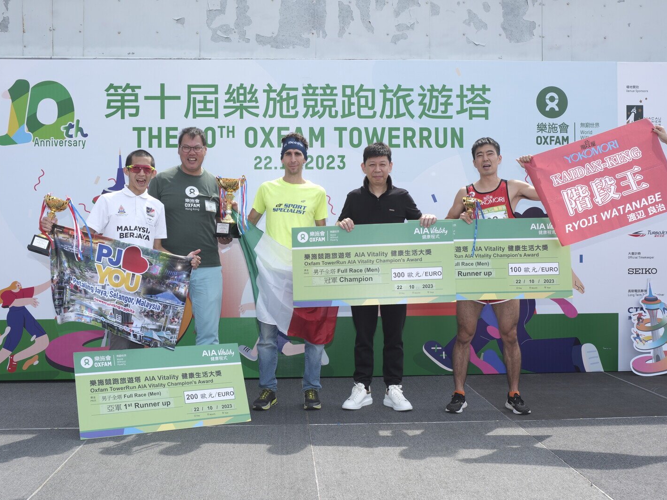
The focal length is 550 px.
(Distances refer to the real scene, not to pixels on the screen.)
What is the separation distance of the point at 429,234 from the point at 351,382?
4.44 feet

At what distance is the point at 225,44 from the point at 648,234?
3.41 m

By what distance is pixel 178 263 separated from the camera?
2.83 m

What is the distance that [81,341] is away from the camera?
12.8 ft

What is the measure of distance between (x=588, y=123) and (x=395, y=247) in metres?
2.11

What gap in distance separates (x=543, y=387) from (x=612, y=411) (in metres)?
0.59

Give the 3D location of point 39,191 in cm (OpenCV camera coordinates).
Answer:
(-207, -41, 385)

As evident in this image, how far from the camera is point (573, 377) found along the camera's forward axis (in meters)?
3.94

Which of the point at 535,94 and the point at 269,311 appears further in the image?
the point at 535,94

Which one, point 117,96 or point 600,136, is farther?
point 117,96

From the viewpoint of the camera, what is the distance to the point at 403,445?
8.37 ft

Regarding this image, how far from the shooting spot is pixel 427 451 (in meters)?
2.47

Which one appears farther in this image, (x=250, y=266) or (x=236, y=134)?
(x=236, y=134)

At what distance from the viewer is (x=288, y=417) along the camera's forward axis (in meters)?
2.99

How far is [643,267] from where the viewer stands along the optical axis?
410cm

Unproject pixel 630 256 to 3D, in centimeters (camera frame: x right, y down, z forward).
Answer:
(221, 5, 410)

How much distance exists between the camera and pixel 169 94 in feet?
12.8

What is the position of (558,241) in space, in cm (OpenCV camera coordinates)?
(124, -5, 302)

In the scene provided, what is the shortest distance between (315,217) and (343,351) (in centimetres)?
128

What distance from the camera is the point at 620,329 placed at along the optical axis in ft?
13.4

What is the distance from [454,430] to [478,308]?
694mm
